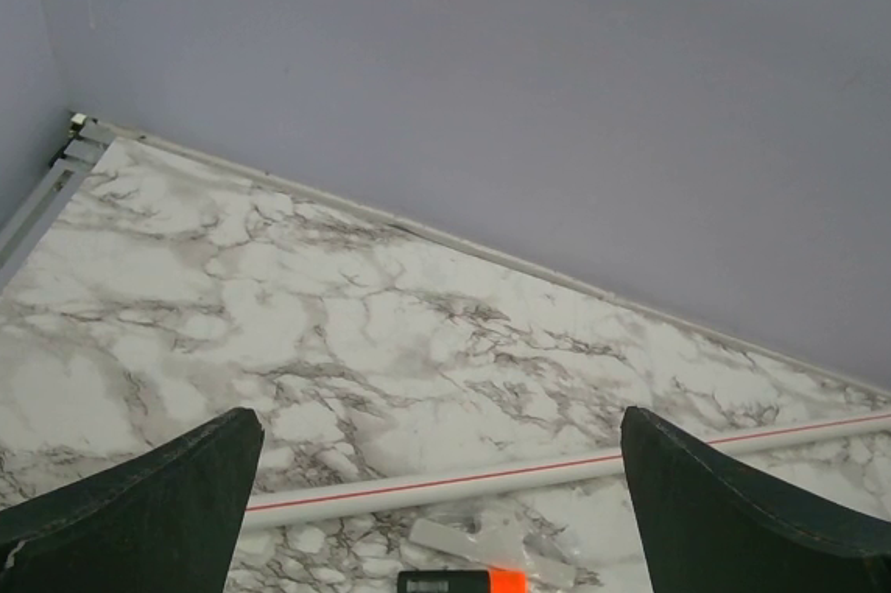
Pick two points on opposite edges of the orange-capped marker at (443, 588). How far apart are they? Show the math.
Real size ≈ 10.6 cm
Edge pixels: (397, 588), (527, 588)
Size in the image = 527 - 397 = 130 px
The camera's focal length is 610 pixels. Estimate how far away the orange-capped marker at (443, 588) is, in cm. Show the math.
Distance = focal length × real size / size in the image = 610 × 10.6 / 130 = 49.7 cm
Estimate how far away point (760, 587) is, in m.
0.079
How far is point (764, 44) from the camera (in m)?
0.476
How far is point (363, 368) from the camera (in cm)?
56.6
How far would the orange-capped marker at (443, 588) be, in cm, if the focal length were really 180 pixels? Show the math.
Distance = focal length × real size / size in the image = 180 × 10.6 / 130 = 14.7 cm
